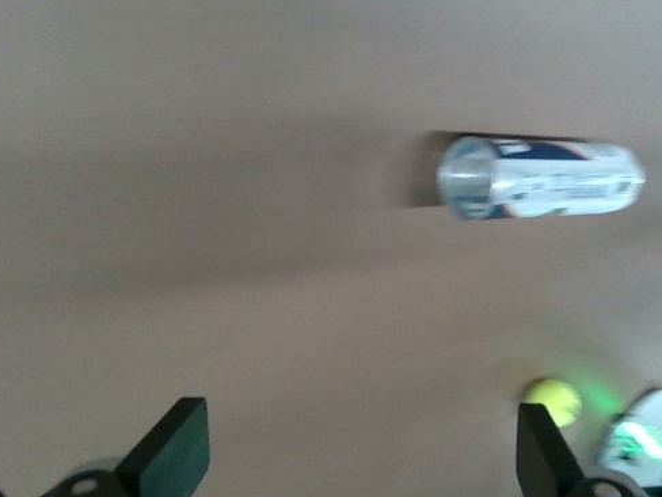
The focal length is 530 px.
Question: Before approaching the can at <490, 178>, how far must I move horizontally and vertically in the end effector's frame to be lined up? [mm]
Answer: The alignment correction needed for the can at <490, 178> in the gripper's frame is 90 millimetres to the right and 83 millimetres up.

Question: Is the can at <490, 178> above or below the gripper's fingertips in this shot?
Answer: The can at <490, 178> appears above the gripper's fingertips in the shot.

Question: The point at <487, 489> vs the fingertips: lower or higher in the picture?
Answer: The point at <487, 489> is lower in the picture.

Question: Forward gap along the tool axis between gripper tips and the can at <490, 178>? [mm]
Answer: Ignoring sideways offset, the can at <490, 178> is ahead of the fingertips along the gripper's axis by 295 millimetres.

